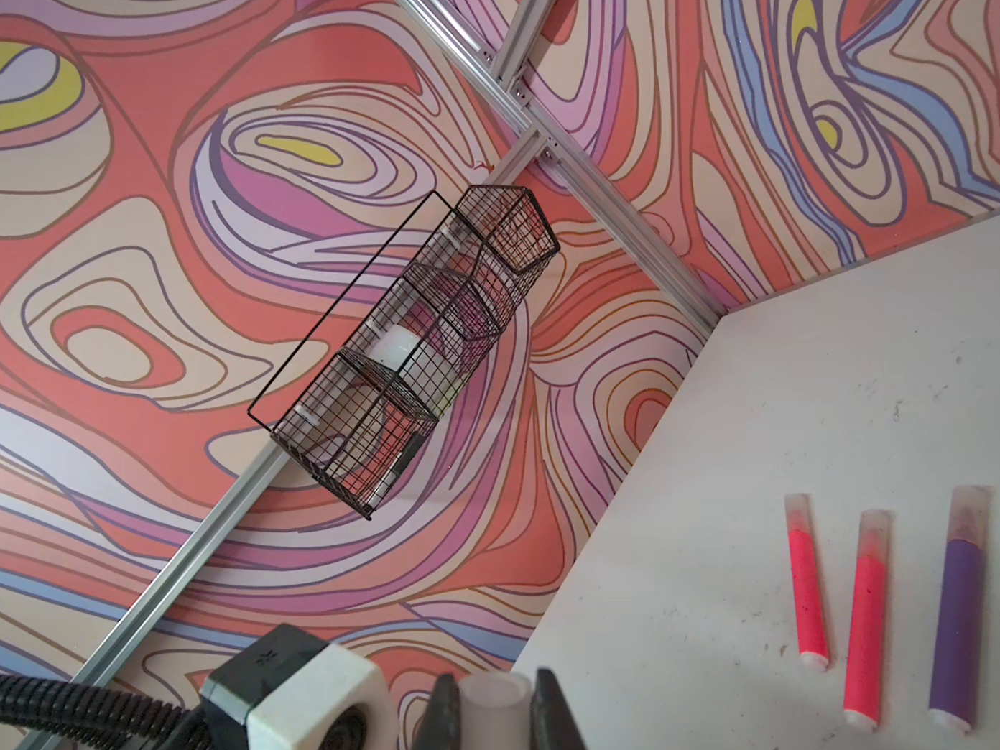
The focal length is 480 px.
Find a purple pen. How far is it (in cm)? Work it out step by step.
Location: (964, 562)
Endpoints: (951, 728), (969, 485)
Size in the image = √((969 - 951)² + (728 - 485)²) = 244 px
True size ≈ 13.7 cm
Depth = focal length · true size / size in the image = 480 · 13.7 / 244 = 27.0 cm
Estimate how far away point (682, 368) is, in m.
0.768
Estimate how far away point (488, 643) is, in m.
0.647
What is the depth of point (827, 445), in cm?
41.0
